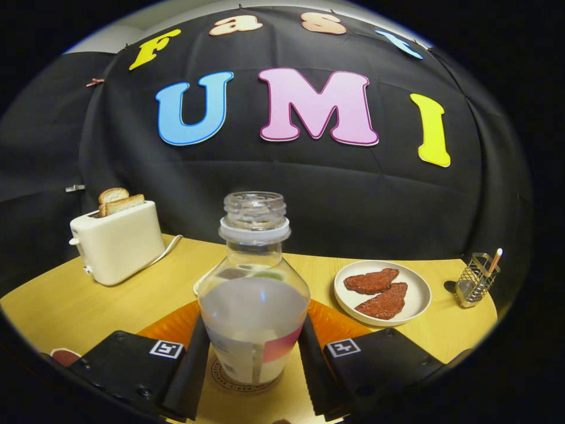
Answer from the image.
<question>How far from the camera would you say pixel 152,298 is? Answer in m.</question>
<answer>About 0.249 metres.</answer>
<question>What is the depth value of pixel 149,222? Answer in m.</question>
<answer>About 0.361 metres.</answer>
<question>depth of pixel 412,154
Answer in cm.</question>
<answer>About 45.7 centimetres.</answer>
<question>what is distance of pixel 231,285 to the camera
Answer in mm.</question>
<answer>About 85 millimetres.</answer>
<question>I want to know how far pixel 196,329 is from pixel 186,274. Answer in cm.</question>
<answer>About 30.3 centimetres.</answer>
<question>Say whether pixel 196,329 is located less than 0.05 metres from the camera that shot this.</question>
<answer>No.</answer>
